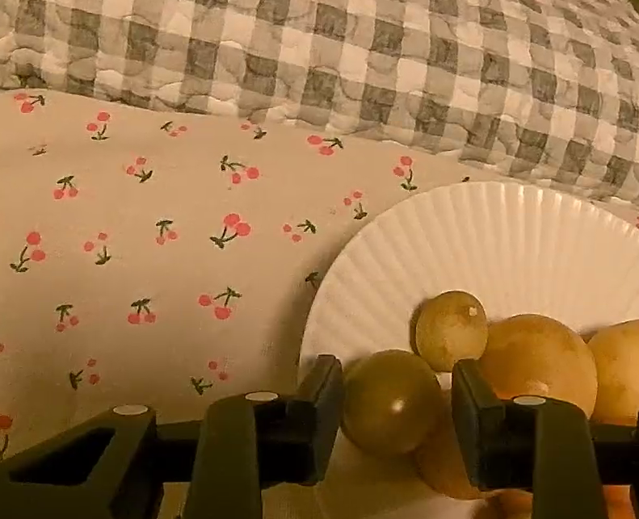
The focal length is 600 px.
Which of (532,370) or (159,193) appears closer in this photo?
(532,370)

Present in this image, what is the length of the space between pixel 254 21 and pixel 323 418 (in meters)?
0.223

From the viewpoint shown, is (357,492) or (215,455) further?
(357,492)

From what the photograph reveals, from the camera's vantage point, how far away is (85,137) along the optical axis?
0.887ft

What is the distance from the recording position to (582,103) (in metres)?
0.313

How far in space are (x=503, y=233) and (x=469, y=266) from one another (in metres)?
0.024

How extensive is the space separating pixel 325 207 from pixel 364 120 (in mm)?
57

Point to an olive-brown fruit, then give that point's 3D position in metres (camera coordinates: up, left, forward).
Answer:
(391, 412), at (-0.042, -0.019, 0.160)

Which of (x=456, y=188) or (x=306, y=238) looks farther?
(x=306, y=238)

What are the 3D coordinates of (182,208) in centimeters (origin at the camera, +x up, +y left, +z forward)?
(2.2, 5.9, 25.6)

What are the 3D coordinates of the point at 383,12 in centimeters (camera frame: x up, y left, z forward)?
(12.8, -3.1, 29.4)

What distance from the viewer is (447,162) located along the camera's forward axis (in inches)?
12.21

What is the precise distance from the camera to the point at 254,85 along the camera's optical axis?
28.8cm

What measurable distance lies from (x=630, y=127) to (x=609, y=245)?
0.112 meters

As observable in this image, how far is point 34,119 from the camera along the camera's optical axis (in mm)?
268

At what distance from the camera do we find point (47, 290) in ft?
0.722

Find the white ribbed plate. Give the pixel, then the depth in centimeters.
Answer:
(520, 238), 24.6 centimeters

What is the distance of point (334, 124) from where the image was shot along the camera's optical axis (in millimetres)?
302

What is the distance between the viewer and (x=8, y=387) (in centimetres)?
19.3
